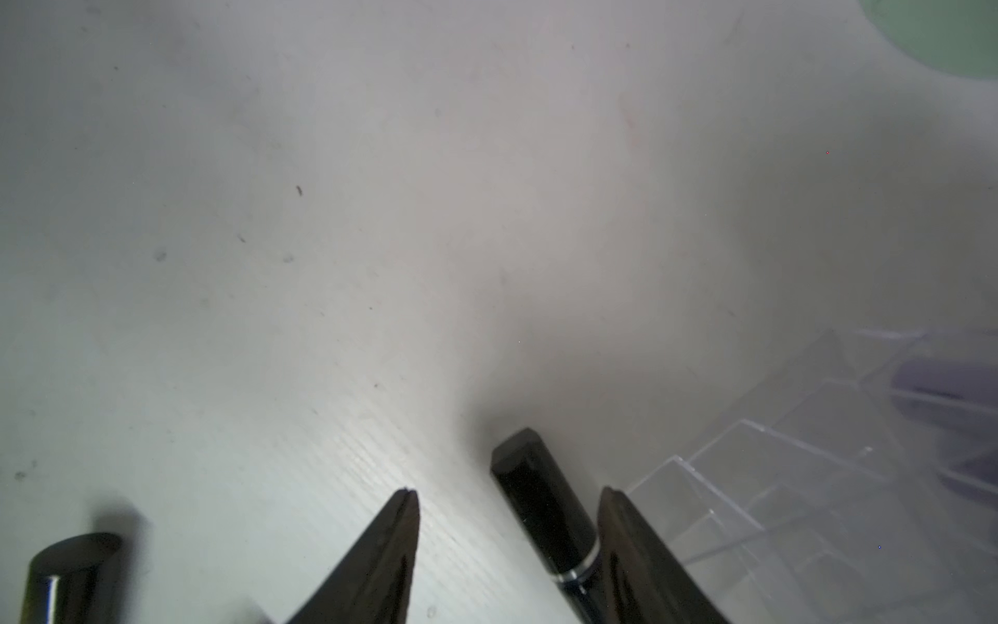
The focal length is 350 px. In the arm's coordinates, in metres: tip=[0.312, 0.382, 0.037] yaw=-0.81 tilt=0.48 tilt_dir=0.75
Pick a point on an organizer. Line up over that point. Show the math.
Organizer: pixel (756, 486)
Spot straight below the gripper: (504, 485)
Gap right in the image ≈ 0.091 m
Gap up in the image ≈ -0.006 m
Image right, in the arm's axes = (cos(yaw), sin(yaw)) = (cos(-0.81), sin(-0.81)) = (0.689, -0.724)
Image up, in the arm's axes = (-sin(yaw), cos(yaw)) = (0.724, 0.689)
Move = gap right × image right + gap up × image up = 0.091 × (0.689, -0.724) + (-0.006) × (0.724, 0.689) = (0.058, -0.070) m
Target = tip + move = (0.312, 0.382) + (0.058, -0.070) = (0.370, 0.312) m
Length of the move = √(0.058² + (-0.070)²) = 0.091 m
Lined up before the move (within 0.02 m)? 0.091 ≥ 0.02, so no
